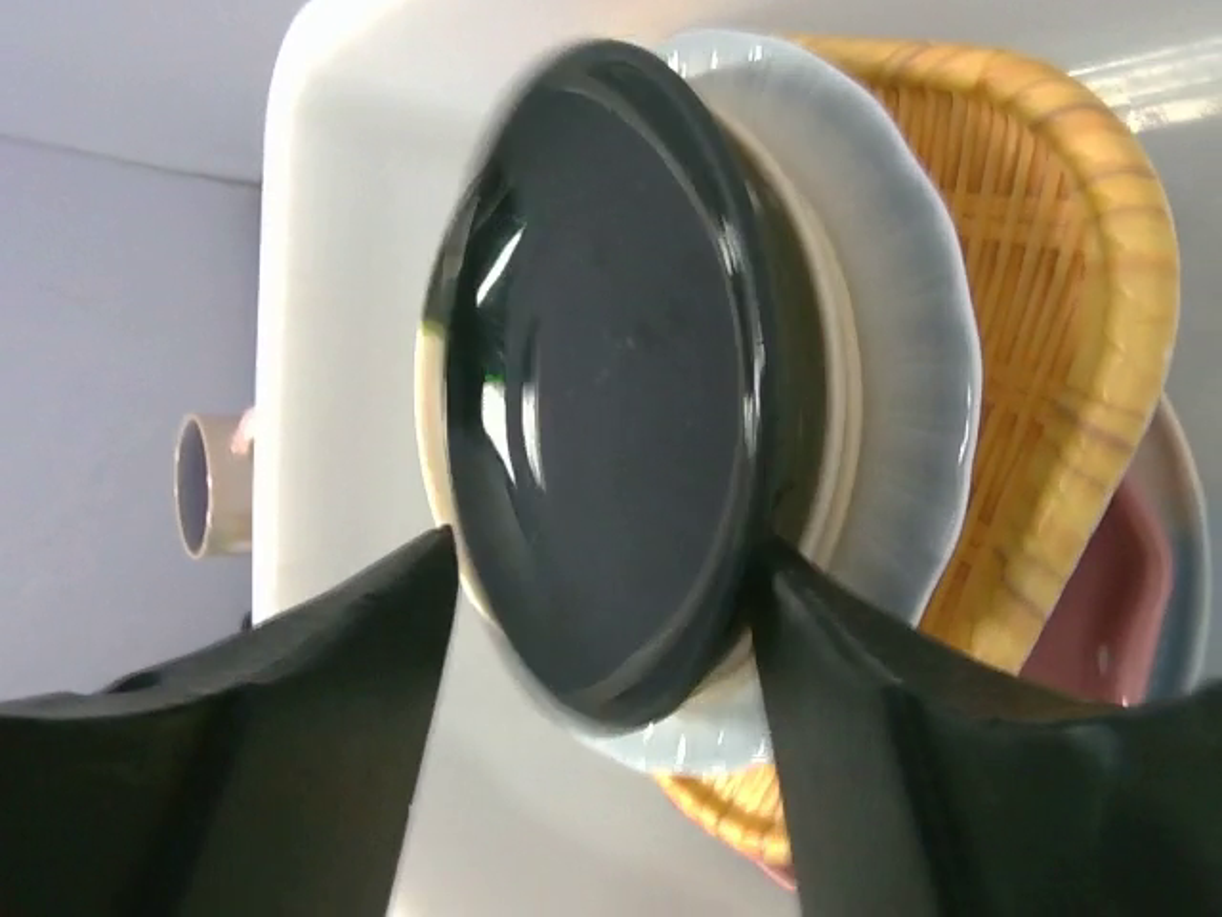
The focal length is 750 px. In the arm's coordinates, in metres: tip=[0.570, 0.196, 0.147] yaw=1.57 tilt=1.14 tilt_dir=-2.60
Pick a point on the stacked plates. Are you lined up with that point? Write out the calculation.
Stacked plates: at (898, 306)
Spot straight below the gripper: (632, 544)
Error right in the picture ≈ 0.048 m
Error up in the picture ≈ 0.044 m
Picture right, in the arm's axes = (cos(yaw), sin(yaw)) = (cos(1.57), sin(1.57)) = (0.001, 1.000)
Picture up, in the arm's axes = (-sin(yaw), cos(yaw)) = (-1.000, 0.001)
Move = error right × picture right + error up × picture up = 0.048 × (0.001, 1.000) + 0.044 × (-1.000, 0.001) = (-0.044, 0.048) m
Goal = tip + move = (0.570, 0.196) + (-0.044, 0.048) = (0.526, 0.244) m
Length of the move = √((-0.044)² + 0.048²) = 0.065 m
Lined up (within 0.02 m)? 0.065 ≥ 0.02, so no
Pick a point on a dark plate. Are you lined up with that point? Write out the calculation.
Dark plate: at (611, 365)
Spot straight below the gripper: (632, 544)
Error right in the picture ≈ -0.005 m
Error up in the picture ≈ 0.037 m
Picture right, in the arm's axes = (cos(yaw), sin(yaw)) = (cos(1.57), sin(1.57)) = (0.001, 1.000)
Picture up, in the arm's axes = (-sin(yaw), cos(yaw)) = (-1.000, 0.001)
Move = error right × picture right + error up × picture up = -0.005 × (0.001, 1.000) + 0.037 × (-1.000, 0.001) = (-0.037, -0.005) m
Goal = tip + move = (0.570, 0.196) + (-0.037, -0.005) = (0.533, 0.191) m
Length of the move = √((-0.037)² + (-0.005)²) = 0.037 m
Lined up (within 0.02 m)? 0.037 ≥ 0.02, so no
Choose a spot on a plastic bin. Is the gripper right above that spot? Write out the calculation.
Plastic bin: at (346, 230)
Spot straight below the gripper: (632, 544)
Error right in the picture ≈ -0.186 m
Error up in the picture ≈ 0.112 m
Picture right, in the arm's axes = (cos(yaw), sin(yaw)) = (cos(1.57), sin(1.57)) = (0.001, 1.000)
Picture up, in the arm's axes = (-sin(yaw), cos(yaw)) = (-1.000, 0.001)
Move = error right × picture right + error up × picture up = -0.186 × (0.001, 1.000) + 0.112 × (-1.000, 0.001) = (-0.112, -0.186) m
Goal = tip + move = (0.570, 0.196) + (-0.112, -0.186) = (0.458, 0.010) m
Length of the move = √((-0.112)² + (-0.186)²) = 0.217 m
Lined up (within 0.02 m)? 0.217 ≥ 0.02, so no
